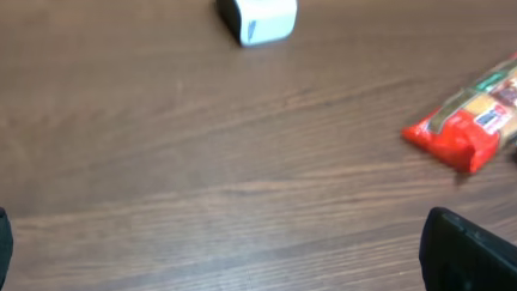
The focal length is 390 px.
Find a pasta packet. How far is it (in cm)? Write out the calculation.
Location: (497, 107)
Opposite edges: (479, 79), (516, 133)
Apparent size = √((516 − 479)² + (133 − 79)²) = 65 px
Real size ≈ 8.7 cm
Depth = focal length × real size / apparent size = 390 × 8.7 / 65 = 52.2 cm
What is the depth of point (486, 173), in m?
0.45
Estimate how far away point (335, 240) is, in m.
0.38
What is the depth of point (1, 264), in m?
0.09
